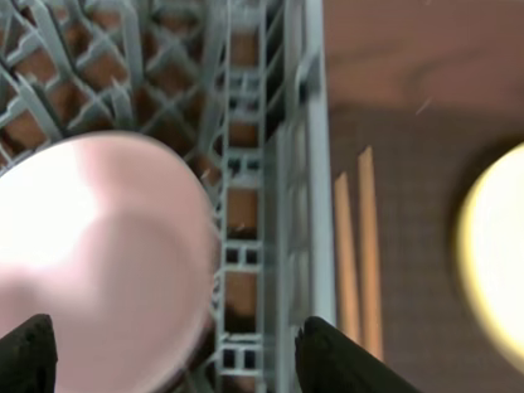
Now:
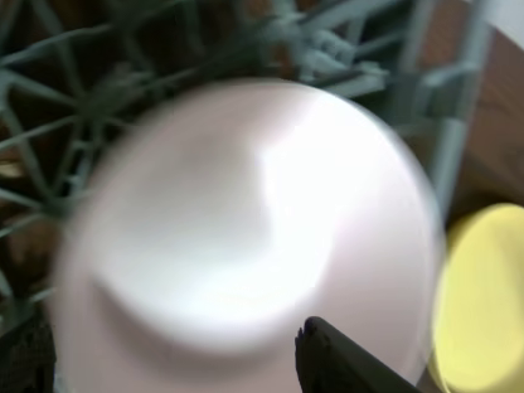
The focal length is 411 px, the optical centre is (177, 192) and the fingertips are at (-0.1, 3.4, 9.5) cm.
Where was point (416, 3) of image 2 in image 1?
[283, 18]
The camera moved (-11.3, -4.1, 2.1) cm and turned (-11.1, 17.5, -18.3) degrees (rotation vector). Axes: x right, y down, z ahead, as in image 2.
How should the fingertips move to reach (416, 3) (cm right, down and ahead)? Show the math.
Match in image 1: (283, 18)
Lens distortion: small
Without the rotation = (283, 18) rotated by (11.1, -17.5, 18.3) degrees = (225, -46)
Parallax in x = 225 - 416 = -191 px
Pixels from centre = 225 - 177 = 48 px
Depth = (focal length · move right - pixels from centre · move ahead) / parallax = (411 · (-11.3) - 48 · 2.1) / (-191) = (-4644.3 - 100.8) / (-191) = -4745.1 / (-191) = 24.8 cm
Right of the camera ≈ 14.6 cm
Down from the camera ≈ -11.6 cm
Offset = (right, down, depth) - fingertips = (14.6, -11.6, 24.8) - (-0.1, 3.4, 9.5) = (14.7, -15.0, 15.3) cm
Would closing now pinch that exact spot? no
